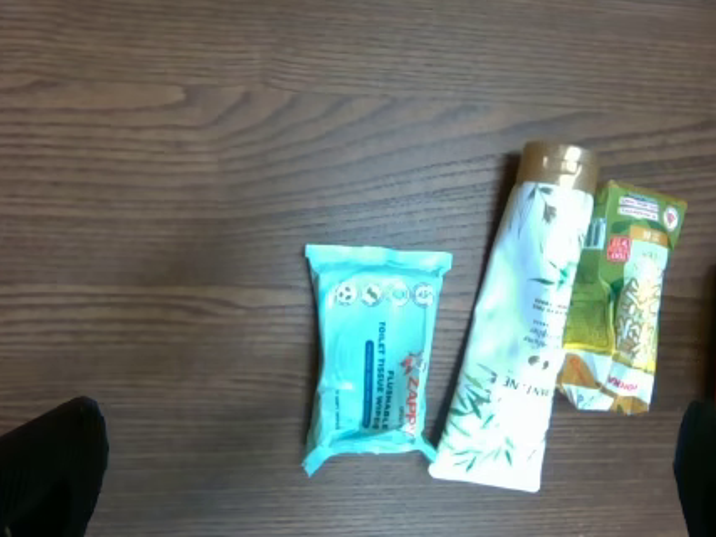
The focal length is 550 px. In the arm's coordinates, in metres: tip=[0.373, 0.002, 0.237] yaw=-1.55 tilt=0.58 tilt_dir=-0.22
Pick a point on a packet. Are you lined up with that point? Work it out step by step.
Packet: pixel (376, 284)
Going straight down, the gripper lands at: (320, 334)
Gap right in the picture: about 0.032 m
Gap up in the picture: about 0.028 m
Picture right, in the arm's axes = (cos(yaw), sin(yaw)) = (cos(-1.55), sin(-1.55)) = (0.021, -1.000)
Picture up, in the arm's axes = (-sin(yaw), cos(yaw)) = (1.000, 0.021)
Move = gap right * picture right + gap up * picture up = 0.032 * (0.021, -1.000) + 0.028 * (1.000, 0.021) = (0.029, -0.031) m
Goal = tip + move = (0.373, 0.002) + (0.029, -0.031) = (0.402, -0.029) m
Length of the move = sqrt(0.029^2 + (-0.031)^2) = 0.042 m
Lined up (within 0.02 m)? 0.042 >= 0.02, so no
